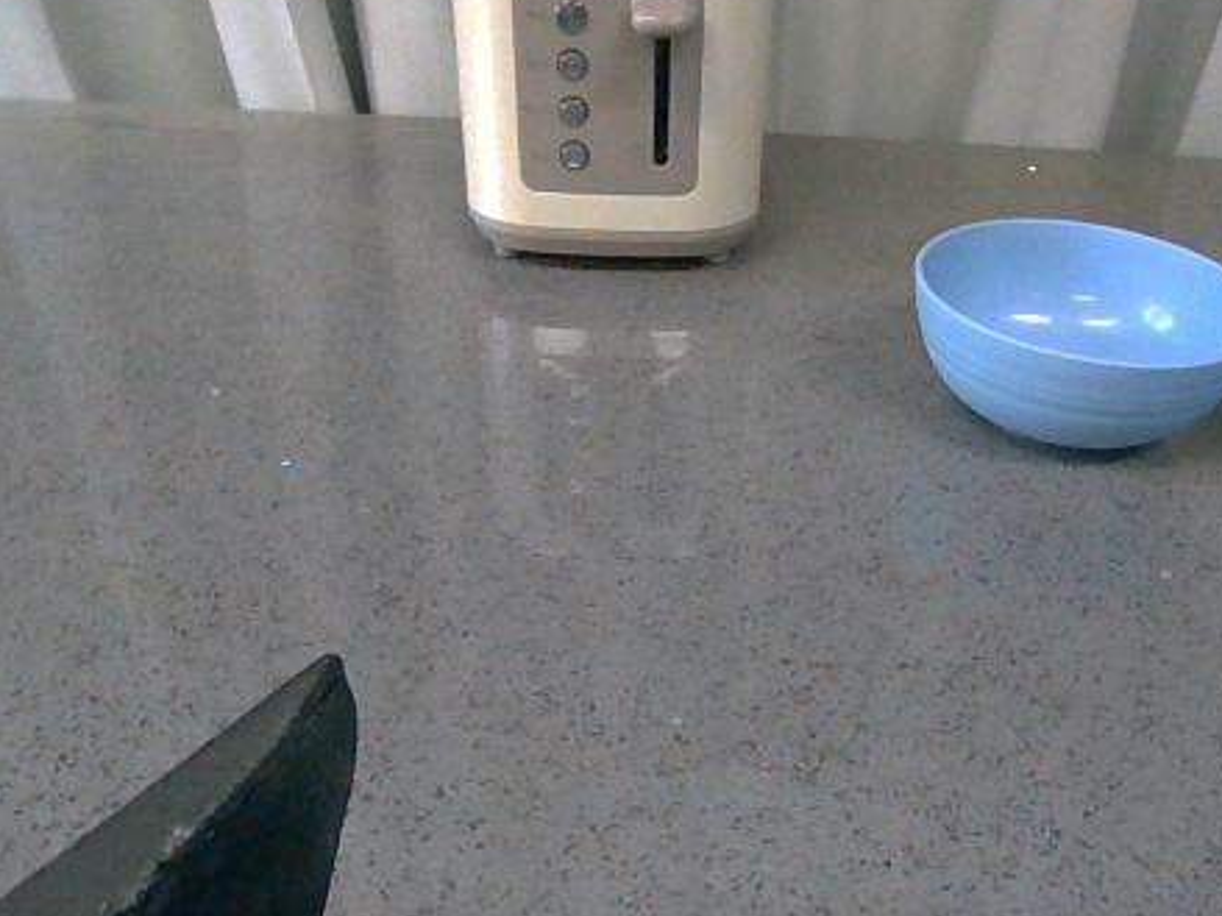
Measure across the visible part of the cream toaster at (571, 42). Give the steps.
Real size ≈ 14.2 cm
Opposite edges: (456, 40), (768, 47)
Size in the image = √((768 - 456)² + (47 - 40)²) = 312 px
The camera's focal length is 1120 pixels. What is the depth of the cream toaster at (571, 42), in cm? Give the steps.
Depth = focal length · real size / size in the image = 1120 · 14.2 / 312 = 51.0 cm
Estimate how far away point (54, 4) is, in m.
0.758
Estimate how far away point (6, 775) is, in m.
0.282
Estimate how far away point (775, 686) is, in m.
0.320
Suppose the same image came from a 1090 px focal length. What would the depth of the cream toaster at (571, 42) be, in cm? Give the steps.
Depth = focal length · real size / size in the image = 1090 · 14.2 / 312 = 49.6 cm
